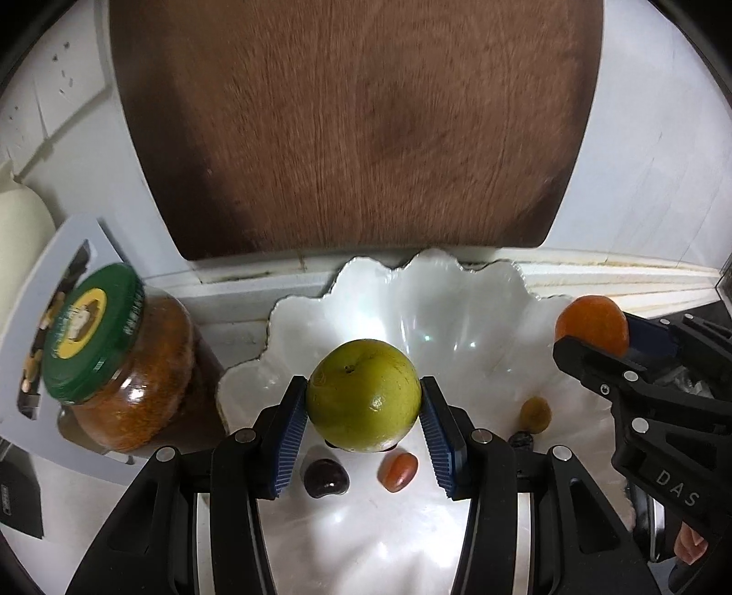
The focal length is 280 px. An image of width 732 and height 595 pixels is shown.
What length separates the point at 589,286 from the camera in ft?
0.83

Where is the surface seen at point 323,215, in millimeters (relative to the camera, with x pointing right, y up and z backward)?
(-23, 56, -157)

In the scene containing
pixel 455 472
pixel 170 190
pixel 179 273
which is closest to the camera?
pixel 455 472

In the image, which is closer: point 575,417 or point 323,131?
point 323,131

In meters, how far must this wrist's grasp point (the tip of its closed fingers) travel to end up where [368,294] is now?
0.09

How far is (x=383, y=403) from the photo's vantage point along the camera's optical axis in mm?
95

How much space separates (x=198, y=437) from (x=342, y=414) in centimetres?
10.5

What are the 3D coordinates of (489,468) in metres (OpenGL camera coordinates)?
(0.034, -0.042, -0.061)

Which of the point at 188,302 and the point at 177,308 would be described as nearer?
the point at 177,308

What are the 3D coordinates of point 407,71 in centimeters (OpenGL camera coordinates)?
(2.1, 10.9, -9.3)

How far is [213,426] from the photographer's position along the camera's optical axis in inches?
5.54

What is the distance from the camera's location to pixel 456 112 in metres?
0.11

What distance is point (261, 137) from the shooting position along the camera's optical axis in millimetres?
115

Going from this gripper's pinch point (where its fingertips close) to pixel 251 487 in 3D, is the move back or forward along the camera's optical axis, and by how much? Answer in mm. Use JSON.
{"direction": "back", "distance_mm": 71}

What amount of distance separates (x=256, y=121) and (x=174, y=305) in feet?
0.35

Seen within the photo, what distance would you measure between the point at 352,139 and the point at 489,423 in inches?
8.24

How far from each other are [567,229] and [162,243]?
366 mm

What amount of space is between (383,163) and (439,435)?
0.421ft

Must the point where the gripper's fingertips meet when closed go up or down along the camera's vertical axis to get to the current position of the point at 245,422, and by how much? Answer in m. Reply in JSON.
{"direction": "down", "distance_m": 0.032}

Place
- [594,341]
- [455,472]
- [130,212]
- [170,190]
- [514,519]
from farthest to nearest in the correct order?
1. [130,212]
2. [170,190]
3. [594,341]
4. [455,472]
5. [514,519]

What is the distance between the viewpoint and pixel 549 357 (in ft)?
0.63

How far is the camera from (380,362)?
4.06 inches

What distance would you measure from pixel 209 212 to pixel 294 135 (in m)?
0.07

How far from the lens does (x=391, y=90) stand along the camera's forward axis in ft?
0.33

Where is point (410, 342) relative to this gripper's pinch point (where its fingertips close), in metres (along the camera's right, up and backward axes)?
(0.039, 0.009, -0.095)

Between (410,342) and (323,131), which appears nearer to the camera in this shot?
(323,131)

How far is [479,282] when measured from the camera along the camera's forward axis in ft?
0.69
